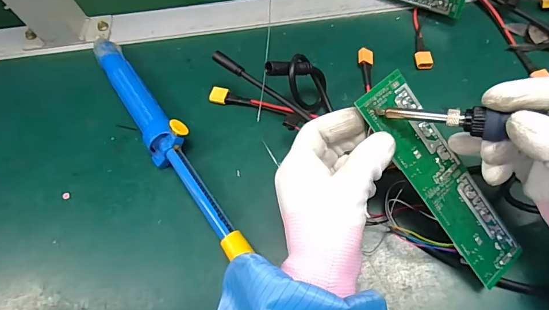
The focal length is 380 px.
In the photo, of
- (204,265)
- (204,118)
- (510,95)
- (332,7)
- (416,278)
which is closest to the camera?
(510,95)

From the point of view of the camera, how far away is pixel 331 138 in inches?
10.71

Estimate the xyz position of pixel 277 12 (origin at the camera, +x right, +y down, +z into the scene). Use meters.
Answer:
(0.005, -0.168, 0.447)

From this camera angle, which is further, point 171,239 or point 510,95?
point 171,239

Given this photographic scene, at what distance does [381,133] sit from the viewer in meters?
0.261

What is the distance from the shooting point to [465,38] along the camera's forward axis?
394mm

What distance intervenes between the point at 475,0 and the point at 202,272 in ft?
1.341

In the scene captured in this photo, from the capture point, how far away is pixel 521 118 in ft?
0.669

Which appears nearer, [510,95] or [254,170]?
[510,95]

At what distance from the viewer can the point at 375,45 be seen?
40.5cm

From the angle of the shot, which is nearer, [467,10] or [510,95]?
[510,95]

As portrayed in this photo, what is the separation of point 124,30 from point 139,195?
0.709ft

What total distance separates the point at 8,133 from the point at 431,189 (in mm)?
426

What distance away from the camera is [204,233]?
1.160ft

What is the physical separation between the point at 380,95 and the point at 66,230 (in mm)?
304

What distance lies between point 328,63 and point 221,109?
0.408ft

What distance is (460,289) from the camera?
11.54 inches

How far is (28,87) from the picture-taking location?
45.8cm

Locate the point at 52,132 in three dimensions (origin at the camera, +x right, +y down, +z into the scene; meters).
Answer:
(-0.228, -0.024, 0.426)

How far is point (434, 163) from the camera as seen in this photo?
272mm

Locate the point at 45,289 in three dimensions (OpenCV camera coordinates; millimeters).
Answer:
(-191, 113, 353)

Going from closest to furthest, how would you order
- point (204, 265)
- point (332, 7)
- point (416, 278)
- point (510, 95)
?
point (510, 95), point (416, 278), point (204, 265), point (332, 7)

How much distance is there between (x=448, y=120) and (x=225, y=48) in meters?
0.285
